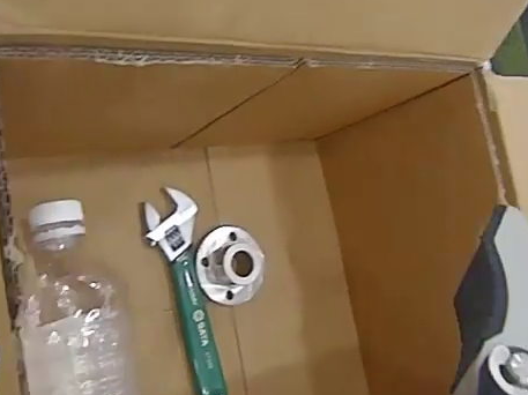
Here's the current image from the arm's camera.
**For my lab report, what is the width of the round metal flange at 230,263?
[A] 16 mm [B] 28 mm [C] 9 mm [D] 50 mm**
D

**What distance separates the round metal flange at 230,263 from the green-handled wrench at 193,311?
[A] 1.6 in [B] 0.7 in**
A

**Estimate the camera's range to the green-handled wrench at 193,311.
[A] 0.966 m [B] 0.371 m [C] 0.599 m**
B

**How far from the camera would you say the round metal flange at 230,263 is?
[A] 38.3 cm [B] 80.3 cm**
A

